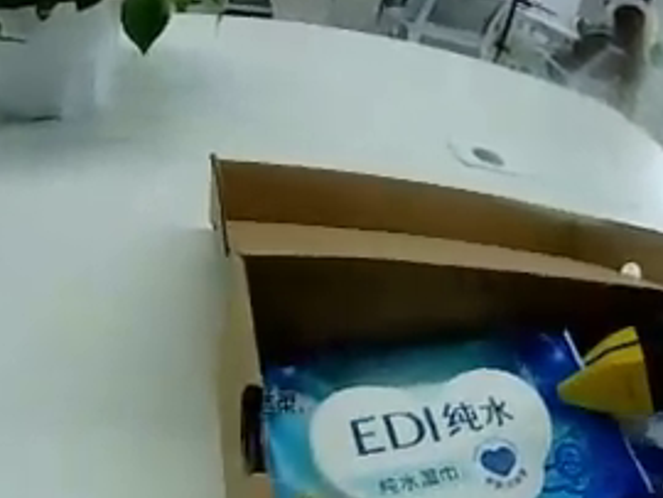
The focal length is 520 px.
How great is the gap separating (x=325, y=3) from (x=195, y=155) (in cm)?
253.4

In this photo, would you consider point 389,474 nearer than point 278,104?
Yes

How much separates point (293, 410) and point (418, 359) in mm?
66

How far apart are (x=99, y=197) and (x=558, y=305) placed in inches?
12.62

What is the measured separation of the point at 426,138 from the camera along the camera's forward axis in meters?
0.586

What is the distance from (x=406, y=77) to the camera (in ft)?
2.613

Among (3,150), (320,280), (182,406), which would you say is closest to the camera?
(320,280)

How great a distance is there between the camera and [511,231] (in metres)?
0.395

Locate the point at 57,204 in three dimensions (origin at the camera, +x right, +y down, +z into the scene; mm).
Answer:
(-202, -40, 349)

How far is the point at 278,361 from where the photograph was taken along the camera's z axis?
223 millimetres

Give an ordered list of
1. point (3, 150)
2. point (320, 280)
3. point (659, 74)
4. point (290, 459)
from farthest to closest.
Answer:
point (659, 74) > point (3, 150) > point (320, 280) > point (290, 459)

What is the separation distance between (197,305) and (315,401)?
0.373 feet

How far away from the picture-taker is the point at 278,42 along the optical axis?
821 millimetres

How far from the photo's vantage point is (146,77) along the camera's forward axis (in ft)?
1.962

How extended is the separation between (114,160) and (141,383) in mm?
244

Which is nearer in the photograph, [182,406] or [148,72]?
[182,406]

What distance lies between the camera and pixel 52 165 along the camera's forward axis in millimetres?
395

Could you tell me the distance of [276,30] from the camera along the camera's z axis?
2.966 feet

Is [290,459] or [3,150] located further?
[3,150]

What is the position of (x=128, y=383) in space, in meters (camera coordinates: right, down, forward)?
(-0.101, 0.066, 0.239)

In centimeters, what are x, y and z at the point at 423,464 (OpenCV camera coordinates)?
(3.9, 8.5, 19.3)

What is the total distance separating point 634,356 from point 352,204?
0.213 m

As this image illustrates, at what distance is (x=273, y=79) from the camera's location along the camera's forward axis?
0.654 metres
